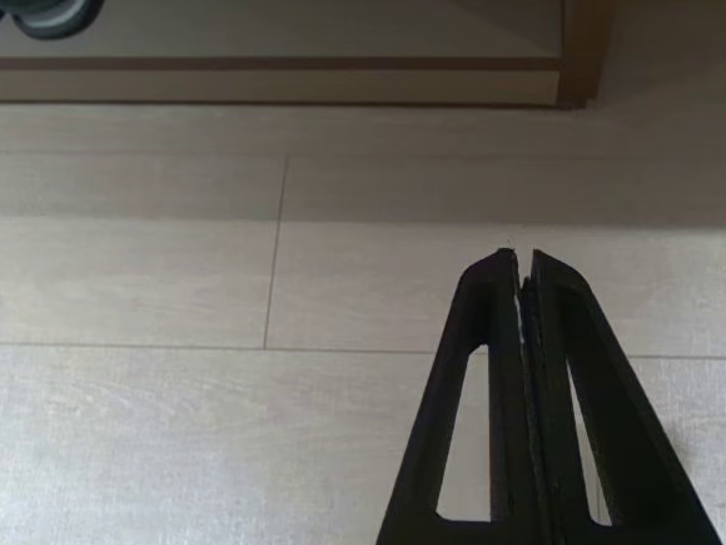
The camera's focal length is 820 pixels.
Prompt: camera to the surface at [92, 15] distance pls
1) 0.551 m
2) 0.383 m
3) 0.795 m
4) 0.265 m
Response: 3) 0.795 m

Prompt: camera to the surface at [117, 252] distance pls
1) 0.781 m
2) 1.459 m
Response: 1) 0.781 m

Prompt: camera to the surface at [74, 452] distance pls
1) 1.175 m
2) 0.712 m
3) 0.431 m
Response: 2) 0.712 m

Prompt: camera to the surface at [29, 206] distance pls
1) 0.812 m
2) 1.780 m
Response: 1) 0.812 m

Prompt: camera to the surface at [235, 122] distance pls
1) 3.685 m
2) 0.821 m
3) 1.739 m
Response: 2) 0.821 m

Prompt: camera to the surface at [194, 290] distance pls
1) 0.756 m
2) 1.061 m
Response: 1) 0.756 m

